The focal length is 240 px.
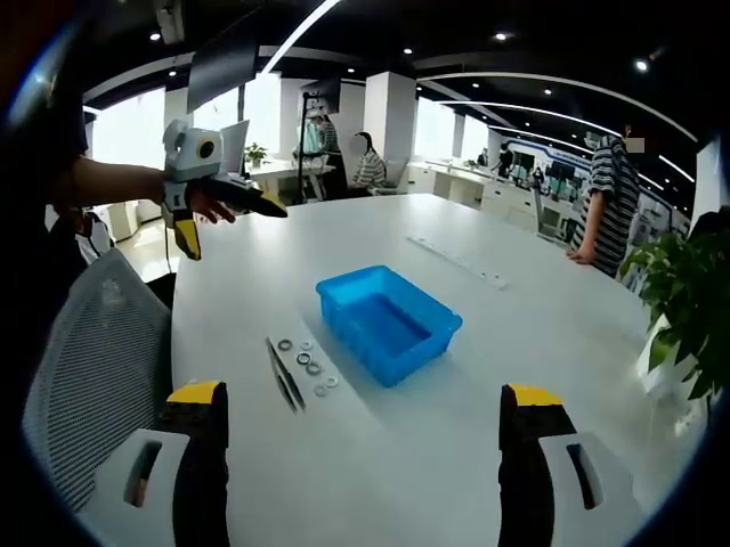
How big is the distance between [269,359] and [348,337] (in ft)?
0.337

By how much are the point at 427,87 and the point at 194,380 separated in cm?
557.8

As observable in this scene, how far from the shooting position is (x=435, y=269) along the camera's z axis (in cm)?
49.6

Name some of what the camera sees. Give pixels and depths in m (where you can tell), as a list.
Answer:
- washers (309, 365): 0.269 m
- mesh chair (80, 377)

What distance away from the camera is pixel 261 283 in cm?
40.8

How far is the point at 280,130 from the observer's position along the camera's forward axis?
333.7cm

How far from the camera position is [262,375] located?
24.6cm

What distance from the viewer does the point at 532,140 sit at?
13.999 ft

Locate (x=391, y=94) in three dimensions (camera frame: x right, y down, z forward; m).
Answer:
(0.446, -3.290, 3.336)

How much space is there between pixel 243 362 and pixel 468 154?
6261mm

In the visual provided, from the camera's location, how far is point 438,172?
9.802ft

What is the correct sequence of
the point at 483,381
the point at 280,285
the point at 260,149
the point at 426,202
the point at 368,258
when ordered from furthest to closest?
1. the point at 260,149
2. the point at 426,202
3. the point at 368,258
4. the point at 280,285
5. the point at 483,381

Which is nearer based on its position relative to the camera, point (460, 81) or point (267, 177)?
point (267, 177)

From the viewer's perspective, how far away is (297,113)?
332.5cm

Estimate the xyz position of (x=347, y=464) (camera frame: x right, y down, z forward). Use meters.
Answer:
(-0.017, 0.167, 0.169)

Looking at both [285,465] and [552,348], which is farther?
[552,348]

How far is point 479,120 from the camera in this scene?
4655mm

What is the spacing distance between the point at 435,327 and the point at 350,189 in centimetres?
232.3
